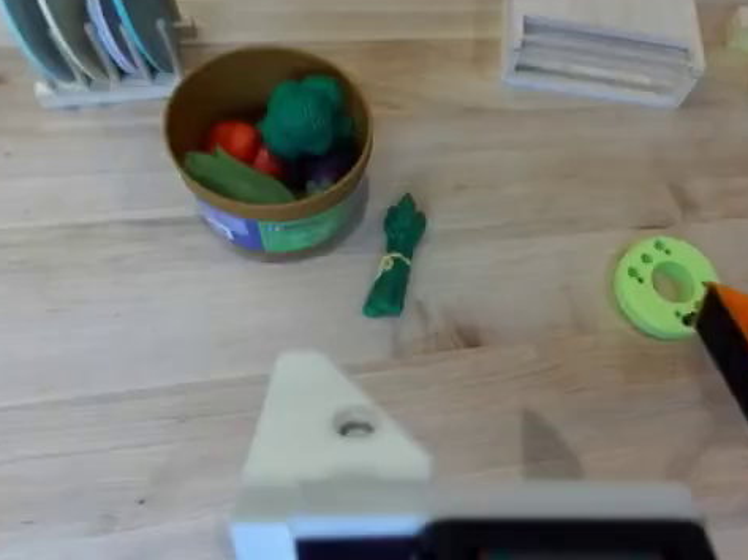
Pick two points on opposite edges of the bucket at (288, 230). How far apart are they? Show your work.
Physical size ≈ 15.5 cm
Edge pixels: (230, 52), (327, 246)
Apparent size = √((327 - 230)² + (246 - 52)²) = 217 px
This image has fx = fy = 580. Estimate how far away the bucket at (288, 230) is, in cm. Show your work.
Depth = focal length × physical size / apparent size = 580 × 15.5 / 217 = 41.4 cm
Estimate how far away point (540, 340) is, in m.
0.462
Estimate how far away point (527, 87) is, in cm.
56.8
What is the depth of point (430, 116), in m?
0.539
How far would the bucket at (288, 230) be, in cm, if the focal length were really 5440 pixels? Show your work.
Depth = focal length × physical size / apparent size = 5440 × 15.5 / 217 = 388.6 cm
